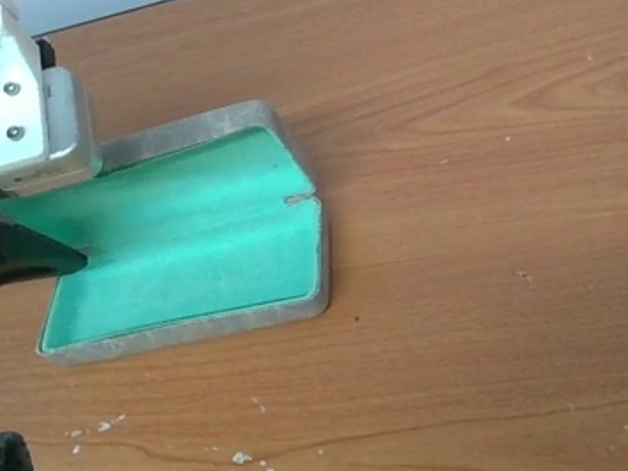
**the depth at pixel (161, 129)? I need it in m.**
Pixel (161, 129) appears at a camera distance of 0.34 m.

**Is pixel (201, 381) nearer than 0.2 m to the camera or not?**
Nope

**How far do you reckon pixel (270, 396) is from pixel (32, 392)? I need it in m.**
Pixel (32, 392) lies at a distance from pixel (270, 396) of about 0.14 m.

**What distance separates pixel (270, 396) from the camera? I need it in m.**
The distance from the camera to pixel (270, 396) is 0.32 m.

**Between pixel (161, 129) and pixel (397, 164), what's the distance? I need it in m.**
A straight line from pixel (161, 129) to pixel (397, 164) would be 0.13 m long.

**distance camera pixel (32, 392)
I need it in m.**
Seen from the camera, pixel (32, 392) lies at a depth of 0.38 m.

